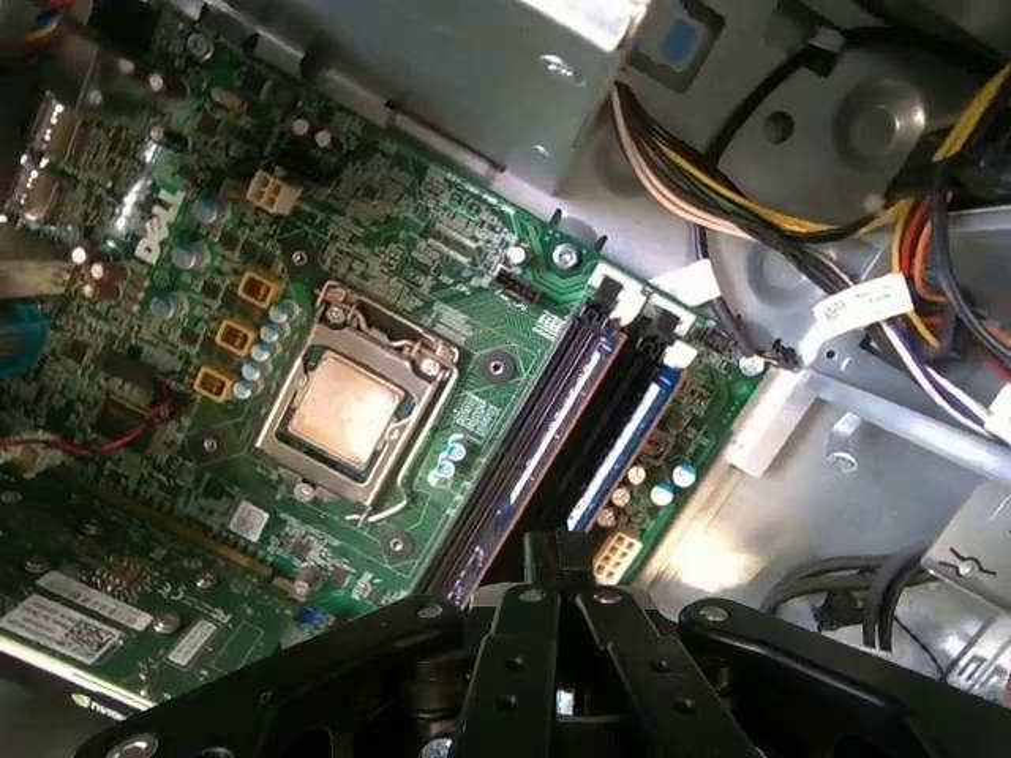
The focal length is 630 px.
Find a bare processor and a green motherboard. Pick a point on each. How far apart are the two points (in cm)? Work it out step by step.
Bare processor: pixel (342, 412), depth ≈ 21.3 cm
Green motherboard: pixel (190, 315), depth ≈ 21.3 cm
Offset across the image ≈ 6.2 cm
Depth offset = 21.3 - 21.3 = 0.0 cm
Distance = √(offset across the image² + depth offset²) = √(6.2² + 0.0²) = 6.2 cm
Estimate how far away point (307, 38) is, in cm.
18.6
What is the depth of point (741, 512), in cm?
23.8
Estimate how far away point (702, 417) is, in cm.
21.5
